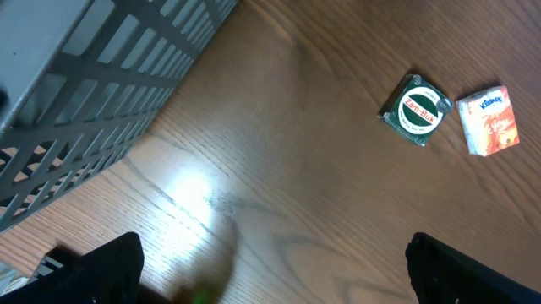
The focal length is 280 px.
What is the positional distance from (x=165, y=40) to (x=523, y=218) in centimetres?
49.4

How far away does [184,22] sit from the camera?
19.2 cm

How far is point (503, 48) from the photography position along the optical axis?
13.46 inches

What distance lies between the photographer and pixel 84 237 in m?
0.36

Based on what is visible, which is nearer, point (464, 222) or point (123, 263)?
point (123, 263)

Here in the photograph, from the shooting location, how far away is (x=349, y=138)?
0.35 metres

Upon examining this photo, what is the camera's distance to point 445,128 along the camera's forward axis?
354 mm

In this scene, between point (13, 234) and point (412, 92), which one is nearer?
point (412, 92)

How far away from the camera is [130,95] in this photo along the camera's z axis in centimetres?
19.9

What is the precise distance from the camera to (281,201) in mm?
360

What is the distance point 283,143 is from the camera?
0.35 meters

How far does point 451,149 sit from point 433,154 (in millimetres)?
26

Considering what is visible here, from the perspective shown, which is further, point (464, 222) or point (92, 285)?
point (464, 222)

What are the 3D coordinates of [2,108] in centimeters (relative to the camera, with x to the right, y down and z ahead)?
(-9.2, -1.5, 9.3)

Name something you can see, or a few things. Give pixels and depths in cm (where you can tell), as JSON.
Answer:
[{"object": "round green Zam-Buk tin", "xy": [415, 110], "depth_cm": 32.5}, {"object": "small orange Kleenex pack", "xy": [489, 121], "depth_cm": 32.3}, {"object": "grey mesh basket", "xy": [84, 76]}]

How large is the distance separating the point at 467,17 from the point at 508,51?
0.07 m

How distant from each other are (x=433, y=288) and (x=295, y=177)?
0.28 m

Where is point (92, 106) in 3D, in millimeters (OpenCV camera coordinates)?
(-104, -27, 158)
